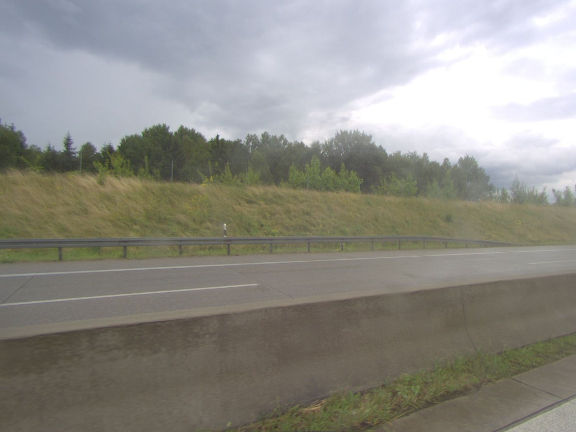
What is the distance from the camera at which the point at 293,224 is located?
2248cm

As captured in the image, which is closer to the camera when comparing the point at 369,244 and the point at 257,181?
the point at 369,244

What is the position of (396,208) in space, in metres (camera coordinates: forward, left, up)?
(28.67, -9.00, 0.61)

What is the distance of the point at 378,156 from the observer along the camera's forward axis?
71.1 m

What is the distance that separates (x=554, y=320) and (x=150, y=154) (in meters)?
74.9

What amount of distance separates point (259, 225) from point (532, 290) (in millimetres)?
17686

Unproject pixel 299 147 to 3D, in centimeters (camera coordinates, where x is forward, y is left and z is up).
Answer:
(6555, -219, 1218)

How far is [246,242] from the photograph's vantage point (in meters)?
19.5

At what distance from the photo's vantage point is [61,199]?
60.7 ft

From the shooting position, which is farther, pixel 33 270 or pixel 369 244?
pixel 369 244

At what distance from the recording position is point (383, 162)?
69258mm

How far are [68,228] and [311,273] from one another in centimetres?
1269

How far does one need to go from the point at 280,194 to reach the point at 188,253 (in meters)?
11.7

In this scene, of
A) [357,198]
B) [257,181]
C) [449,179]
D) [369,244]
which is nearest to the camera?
[369,244]

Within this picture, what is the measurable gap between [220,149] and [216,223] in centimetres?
4348

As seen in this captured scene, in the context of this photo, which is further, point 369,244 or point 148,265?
point 369,244

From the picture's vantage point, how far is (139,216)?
18948mm

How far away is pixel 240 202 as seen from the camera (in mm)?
22934

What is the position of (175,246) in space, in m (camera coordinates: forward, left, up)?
(17.75, 5.47, -1.45)

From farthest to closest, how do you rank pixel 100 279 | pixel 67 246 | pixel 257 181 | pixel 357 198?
pixel 357 198 > pixel 257 181 > pixel 67 246 > pixel 100 279

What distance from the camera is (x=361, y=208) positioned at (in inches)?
1051

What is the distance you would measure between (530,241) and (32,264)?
97.1 ft

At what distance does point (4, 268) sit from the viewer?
10.5 m
